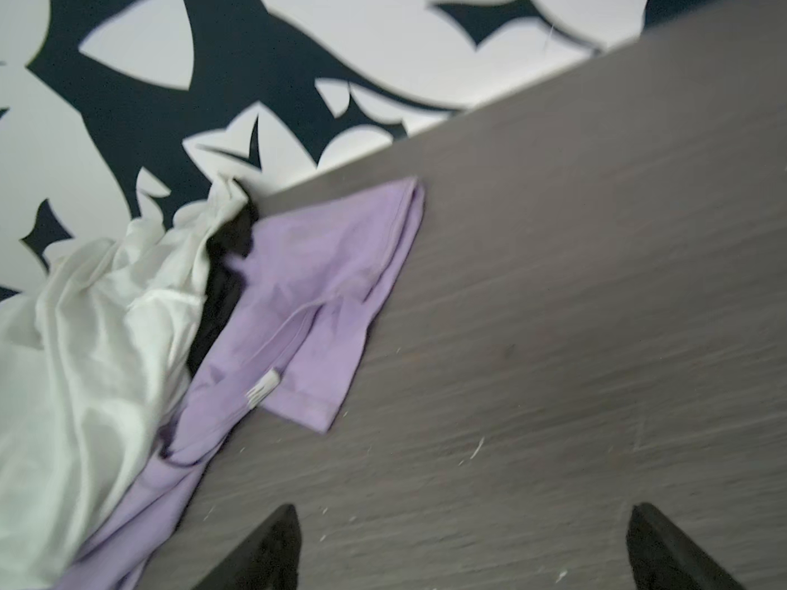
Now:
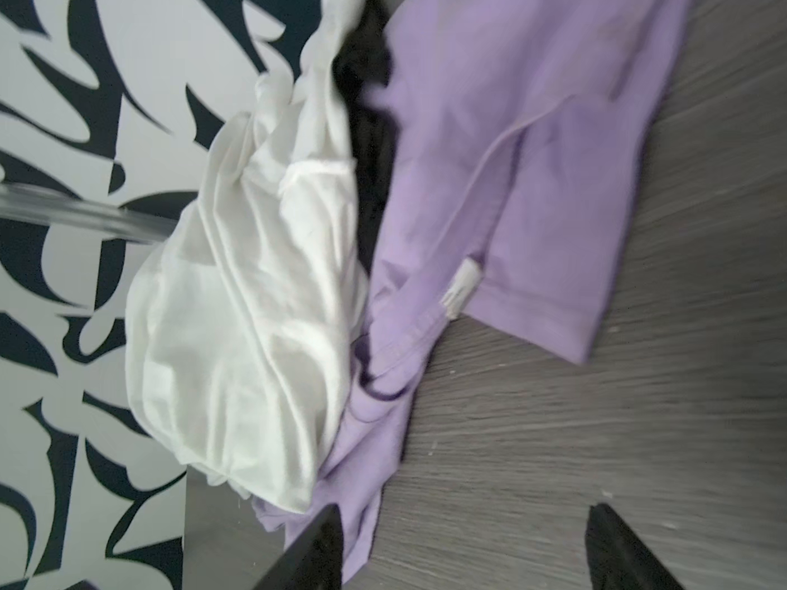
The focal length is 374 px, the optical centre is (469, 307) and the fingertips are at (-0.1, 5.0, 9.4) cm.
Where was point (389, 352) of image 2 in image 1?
[193, 430]
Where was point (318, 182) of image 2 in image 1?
[171, 305]
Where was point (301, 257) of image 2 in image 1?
[135, 355]
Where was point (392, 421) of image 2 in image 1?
[180, 490]
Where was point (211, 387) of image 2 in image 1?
out of view
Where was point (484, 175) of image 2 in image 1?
[291, 324]
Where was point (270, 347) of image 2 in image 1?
[82, 418]
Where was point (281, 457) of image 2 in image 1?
[50, 523]
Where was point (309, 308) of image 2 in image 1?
[132, 391]
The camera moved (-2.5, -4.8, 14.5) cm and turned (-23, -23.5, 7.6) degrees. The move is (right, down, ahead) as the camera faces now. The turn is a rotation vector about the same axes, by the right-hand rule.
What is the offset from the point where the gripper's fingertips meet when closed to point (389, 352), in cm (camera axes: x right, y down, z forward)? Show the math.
Match in image 1: (193, 430)
Lens distortion: small, but non-square pixels can throw off triangulation
Depth by eye ≈ 20.3 cm
Right of the camera = (x − centre x) × depth ÷ focal length = (389 − 469) × 20.3 ÷ 374 = -4.3 cm
Down from the camera = (y − centre y) × depth ÷ focal length = (352 − 307) × 20.3 ÷ 374 = 2.4 cm
From the fingertips = (right, down, depth) − fingertips = (-4.3, 2.4, 20.3) − (-0.1, 5.0, 9.4) = (-4.2, -2.6, 10.9) cm
Between the fingers? no
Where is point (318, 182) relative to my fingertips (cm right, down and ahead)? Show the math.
Match in image 1: (171, 305)
Lens distortion: small
With the camera's turn undone = (171, 305) rotated by (23, 23.5, -7.6) degrees = (352, 187)
Shift in x = 352 − 318 = 34 px
Pixels from centre = 352 − 469 = -117 px
Depth = (focal length × move right − pixels from centre × move ahead) ÷ shift = (374 × (-2.5) − (-117) × 14.5) ÷ 34 = (-935 − (-1696.5)) ÷ 34 = 761.5 ÷ 34 = 22.4 cm
Right of the camera ≈ -9.1 cm
Down from the camera ≈ -7.1 cm
From the fingertips = (right, down, depth) − fingertips = (-9.1, -7.1, 22.4) − (-0.1, 5.0, 9.4) = (-9.0, -12.1, 13.0) cm
Between the fingers? no
